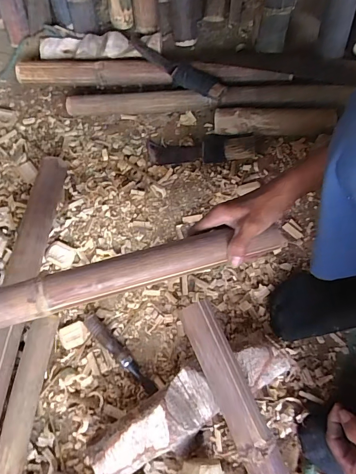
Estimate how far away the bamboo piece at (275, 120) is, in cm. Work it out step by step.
Edges: (213, 121), (336, 123)
Physical span across the line of sight ≈ 26.3 cm
Span in the image = sqrt((336 - 213)^2 + (123 - 121)^2) = 123 px
Focal length ≈ 350 px
Depth = focal length * physical span / span in the image = 350 * 26.3 / 123 = 74.8 cm
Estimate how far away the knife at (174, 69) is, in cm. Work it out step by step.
Edges: (129, 41), (225, 90)
Physical span across the line of sight ≈ 24.9 cm
Span in the image = sqrt((225 - 129)^2 + (90 - 41)^2) = 108 px
Depth = focal length * physical span / span in the image = 350 * 24.9 / 108 = 80.7 cm
